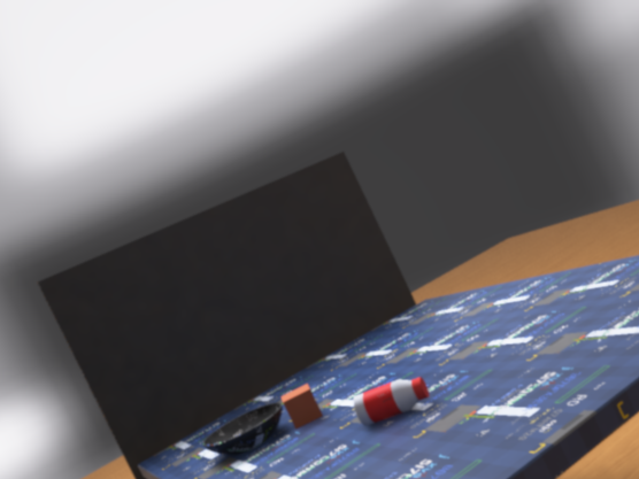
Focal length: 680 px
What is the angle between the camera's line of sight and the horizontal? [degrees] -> 0
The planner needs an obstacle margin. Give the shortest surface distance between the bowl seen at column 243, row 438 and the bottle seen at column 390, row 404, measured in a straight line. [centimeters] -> 20
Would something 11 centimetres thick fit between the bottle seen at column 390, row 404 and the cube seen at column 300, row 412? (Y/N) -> Y
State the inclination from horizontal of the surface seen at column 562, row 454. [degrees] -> 90
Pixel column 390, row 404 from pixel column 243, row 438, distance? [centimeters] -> 29
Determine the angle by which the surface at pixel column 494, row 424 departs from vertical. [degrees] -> 90
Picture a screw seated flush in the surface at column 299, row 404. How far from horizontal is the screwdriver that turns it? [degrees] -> 0
